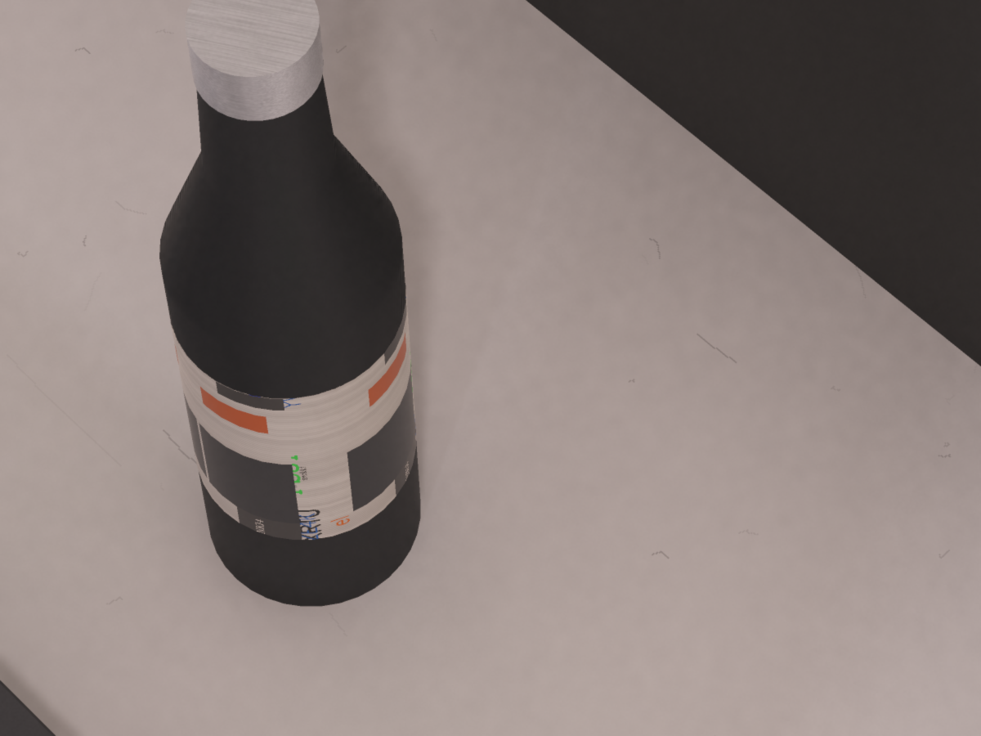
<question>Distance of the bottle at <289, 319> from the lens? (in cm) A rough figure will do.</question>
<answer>About 82 centimetres.</answer>
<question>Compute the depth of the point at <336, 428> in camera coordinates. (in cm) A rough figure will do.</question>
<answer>About 86 centimetres.</answer>
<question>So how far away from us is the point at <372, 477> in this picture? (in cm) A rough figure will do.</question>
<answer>About 89 centimetres.</answer>
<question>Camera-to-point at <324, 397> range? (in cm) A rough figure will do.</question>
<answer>About 84 centimetres.</answer>
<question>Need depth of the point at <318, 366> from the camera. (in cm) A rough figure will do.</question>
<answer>About 83 centimetres.</answer>
